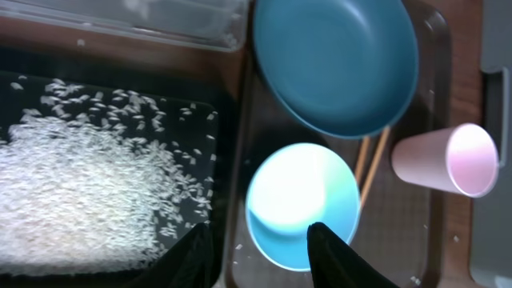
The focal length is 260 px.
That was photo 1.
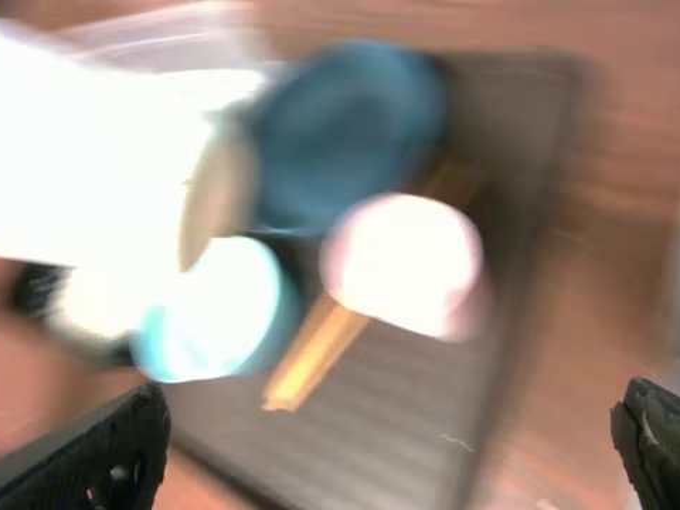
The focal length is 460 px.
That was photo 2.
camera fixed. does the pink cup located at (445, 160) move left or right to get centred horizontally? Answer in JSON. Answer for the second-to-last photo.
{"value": "left"}

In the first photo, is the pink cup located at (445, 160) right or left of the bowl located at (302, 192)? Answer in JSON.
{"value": "right"}

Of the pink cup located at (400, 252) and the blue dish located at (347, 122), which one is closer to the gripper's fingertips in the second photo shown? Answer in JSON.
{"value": "pink cup"}

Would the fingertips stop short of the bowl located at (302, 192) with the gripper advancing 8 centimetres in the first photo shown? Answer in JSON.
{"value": true}

